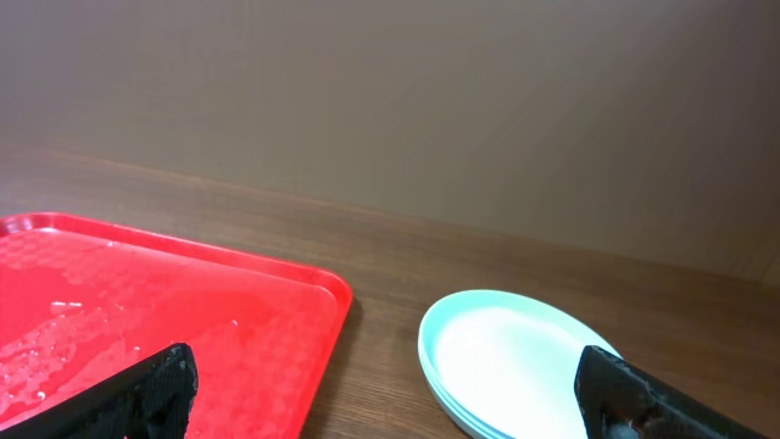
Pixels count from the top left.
So is the red tray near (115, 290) left of the fingers, or right of them? Return JSON.
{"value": "left"}
What's the camera depth reading for the red tray, in centimetres? Return JSON.
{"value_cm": 37.2}
